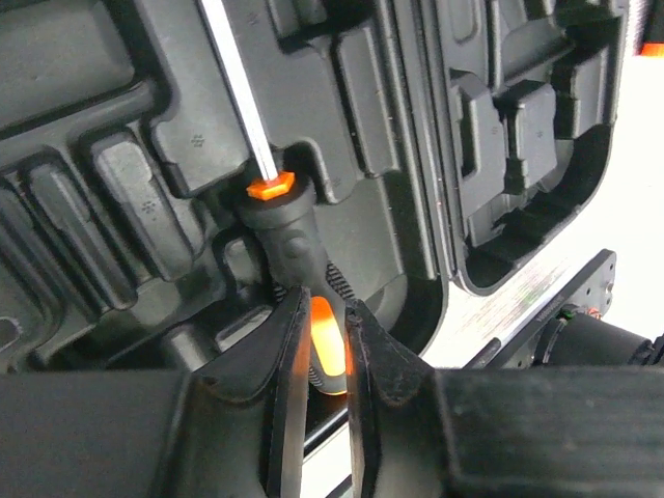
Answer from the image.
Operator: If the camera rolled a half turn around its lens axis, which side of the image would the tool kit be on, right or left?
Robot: right
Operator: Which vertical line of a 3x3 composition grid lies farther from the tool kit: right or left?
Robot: right
